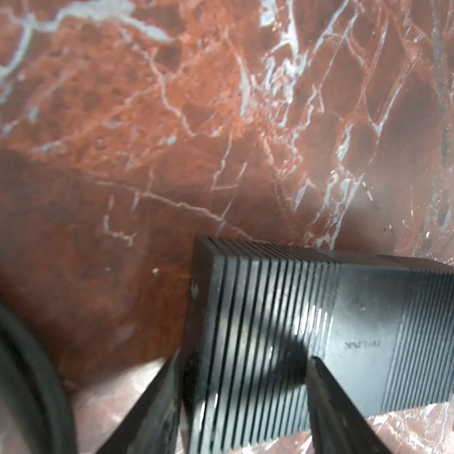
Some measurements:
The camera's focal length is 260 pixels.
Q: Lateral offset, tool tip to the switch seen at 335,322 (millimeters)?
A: 36 mm right
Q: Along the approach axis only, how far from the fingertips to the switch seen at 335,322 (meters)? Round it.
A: 0.01 m
